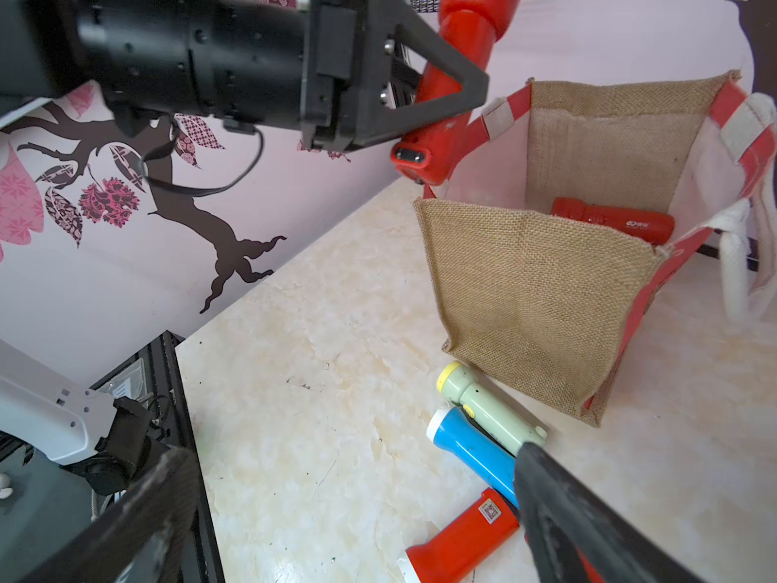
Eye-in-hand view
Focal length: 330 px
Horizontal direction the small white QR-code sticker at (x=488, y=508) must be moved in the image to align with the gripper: left.
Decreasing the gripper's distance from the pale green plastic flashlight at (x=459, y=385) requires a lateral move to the right.
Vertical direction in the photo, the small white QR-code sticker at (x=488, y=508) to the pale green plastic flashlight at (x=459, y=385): up.
